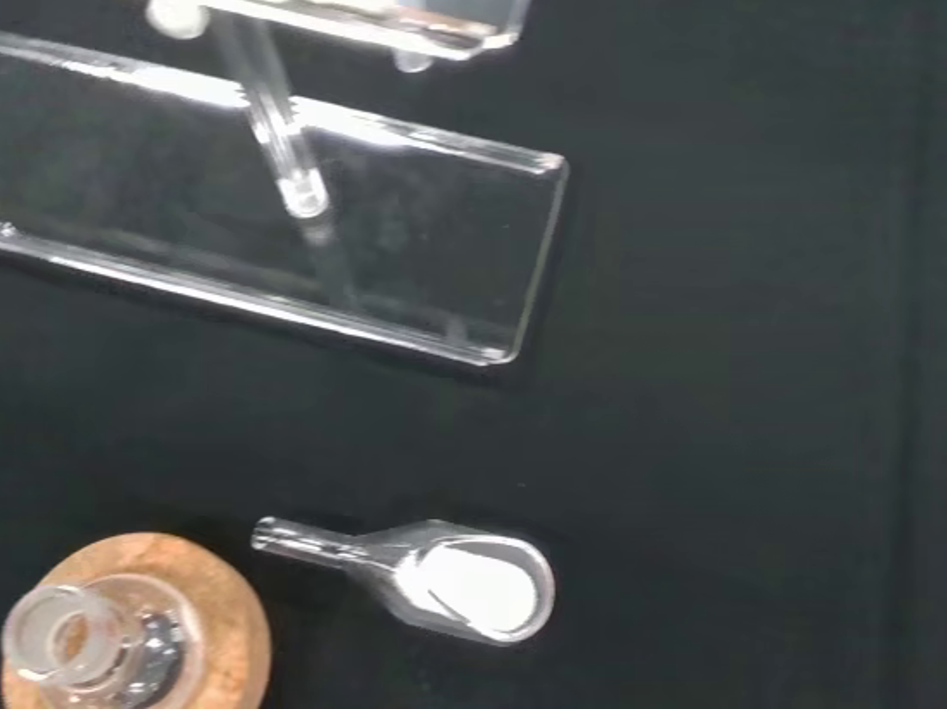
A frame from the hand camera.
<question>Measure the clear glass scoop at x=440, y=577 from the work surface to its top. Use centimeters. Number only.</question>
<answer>2.1</answer>
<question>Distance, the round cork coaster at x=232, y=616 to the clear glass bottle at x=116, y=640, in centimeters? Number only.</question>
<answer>4.7</answer>
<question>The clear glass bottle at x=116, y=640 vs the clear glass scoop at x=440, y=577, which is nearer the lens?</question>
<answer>clear glass bottle</answer>
